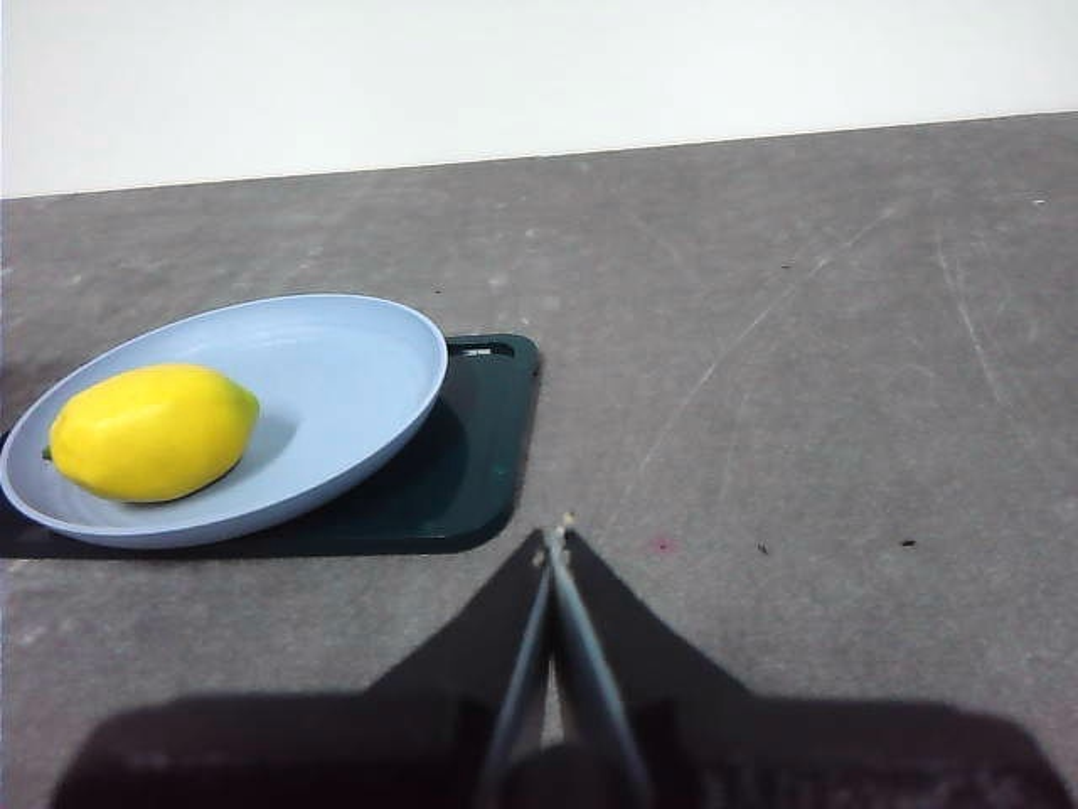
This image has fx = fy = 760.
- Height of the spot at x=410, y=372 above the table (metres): 0.018
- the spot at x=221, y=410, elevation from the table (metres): 0.044
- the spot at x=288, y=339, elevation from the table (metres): 0.017
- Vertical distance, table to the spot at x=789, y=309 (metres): 0.000
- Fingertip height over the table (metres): 0.120
